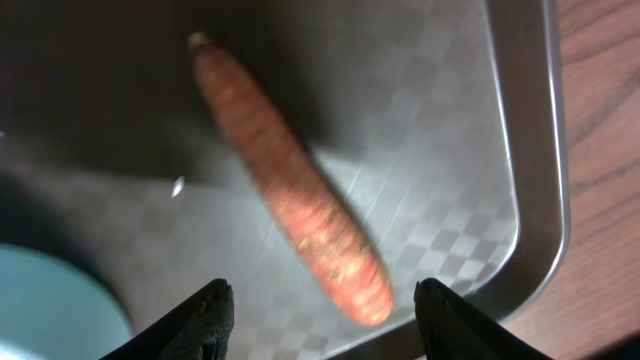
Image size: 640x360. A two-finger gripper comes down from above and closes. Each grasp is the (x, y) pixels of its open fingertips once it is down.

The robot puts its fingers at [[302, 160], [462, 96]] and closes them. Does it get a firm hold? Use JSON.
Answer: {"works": false, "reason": "finger_hits_object"}

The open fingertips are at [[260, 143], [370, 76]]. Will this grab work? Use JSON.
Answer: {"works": false, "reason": "finger_hits_object"}

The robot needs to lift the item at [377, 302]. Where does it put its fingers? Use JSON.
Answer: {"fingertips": [[253, 225], [352, 165]]}

